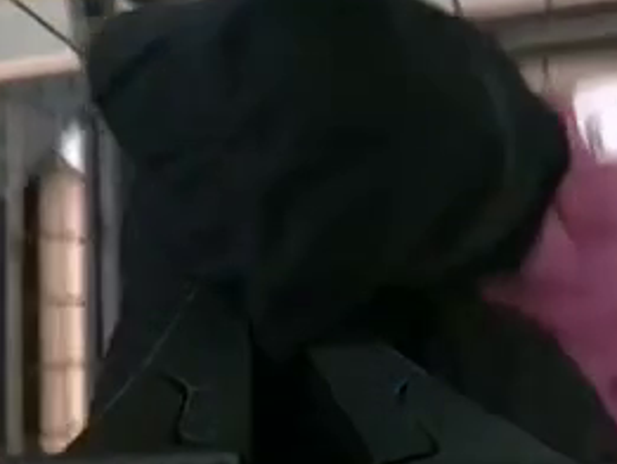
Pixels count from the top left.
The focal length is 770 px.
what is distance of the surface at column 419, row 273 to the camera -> It's roughly 9.8 centimeters from the lens.
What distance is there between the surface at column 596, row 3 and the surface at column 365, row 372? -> Estimated: 26.7 centimeters.
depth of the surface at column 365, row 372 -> Close to 7.7 centimeters.
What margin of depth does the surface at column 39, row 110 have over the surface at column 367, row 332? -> Around 26.1 centimeters deeper.
